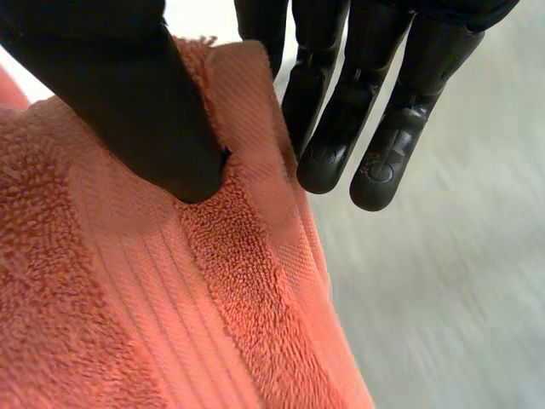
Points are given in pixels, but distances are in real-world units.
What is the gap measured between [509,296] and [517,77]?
42.7 centimetres

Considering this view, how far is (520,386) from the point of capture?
44.0 centimetres

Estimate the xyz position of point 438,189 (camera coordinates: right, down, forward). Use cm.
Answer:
(29.6, -2.1, 58.7)

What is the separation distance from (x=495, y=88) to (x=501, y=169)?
18.2 cm

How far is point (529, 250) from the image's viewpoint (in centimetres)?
50.7

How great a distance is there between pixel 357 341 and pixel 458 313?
156 mm

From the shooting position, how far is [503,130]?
60.1cm

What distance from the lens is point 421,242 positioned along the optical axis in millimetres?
555

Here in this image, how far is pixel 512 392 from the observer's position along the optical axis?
44.0cm

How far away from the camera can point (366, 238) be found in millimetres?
583

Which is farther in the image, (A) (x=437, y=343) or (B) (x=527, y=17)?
(B) (x=527, y=17)

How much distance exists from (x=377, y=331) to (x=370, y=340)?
0.69 inches

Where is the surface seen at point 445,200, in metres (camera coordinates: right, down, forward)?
(0.303, -0.002, 0.575)

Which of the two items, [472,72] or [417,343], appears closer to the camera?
[417,343]

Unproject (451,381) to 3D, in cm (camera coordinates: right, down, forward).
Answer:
(25.3, 25.0, 46.2)

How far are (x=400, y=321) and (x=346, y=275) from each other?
107 millimetres

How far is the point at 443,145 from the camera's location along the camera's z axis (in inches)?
24.45

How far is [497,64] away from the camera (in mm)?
665

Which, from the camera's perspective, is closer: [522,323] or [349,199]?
[522,323]

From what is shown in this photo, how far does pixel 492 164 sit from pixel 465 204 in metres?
0.093

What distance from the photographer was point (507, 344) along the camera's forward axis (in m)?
0.463
